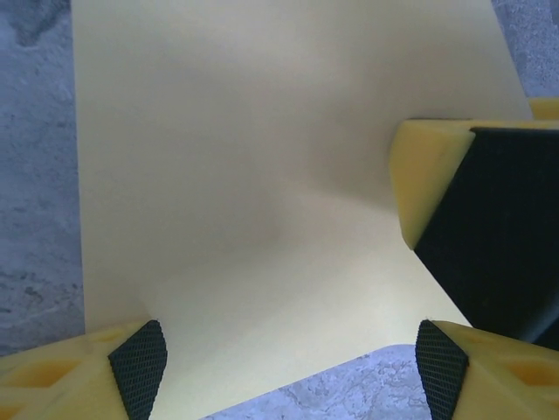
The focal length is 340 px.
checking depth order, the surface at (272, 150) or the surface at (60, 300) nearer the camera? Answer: the surface at (60, 300)
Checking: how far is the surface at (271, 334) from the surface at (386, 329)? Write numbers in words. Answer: six centimetres
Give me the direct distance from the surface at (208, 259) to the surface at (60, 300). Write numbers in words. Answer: four centimetres
